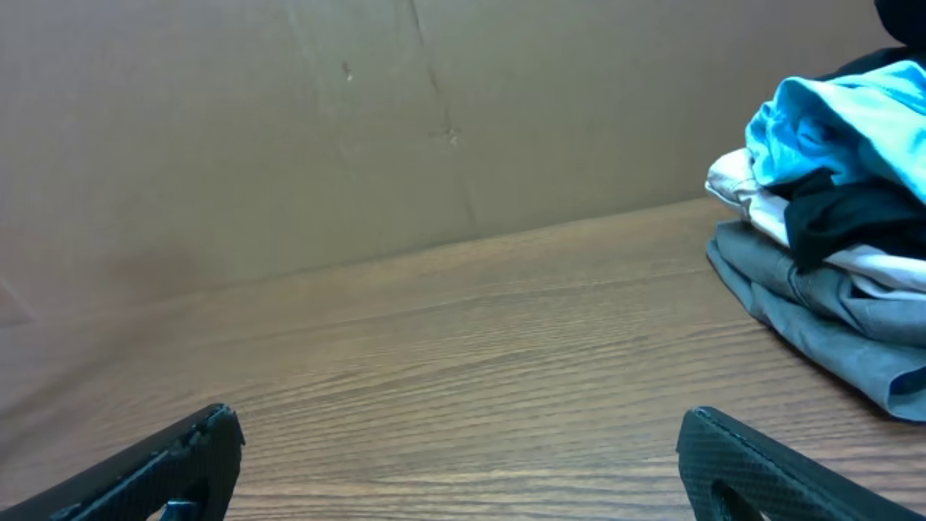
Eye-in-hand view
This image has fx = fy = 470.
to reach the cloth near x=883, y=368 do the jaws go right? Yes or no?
yes

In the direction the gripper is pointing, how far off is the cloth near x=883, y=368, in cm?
14.1 centimeters

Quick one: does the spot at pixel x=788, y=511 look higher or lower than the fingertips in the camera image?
lower

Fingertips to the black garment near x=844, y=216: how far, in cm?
31.2 centimeters

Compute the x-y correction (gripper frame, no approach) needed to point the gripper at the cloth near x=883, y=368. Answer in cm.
23.6 centimeters to the right, then 9.3 centimeters down

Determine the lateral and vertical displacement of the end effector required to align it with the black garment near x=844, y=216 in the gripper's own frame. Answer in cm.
23.7 centimeters to the right, then 2.4 centimeters down

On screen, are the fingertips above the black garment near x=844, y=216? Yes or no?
no

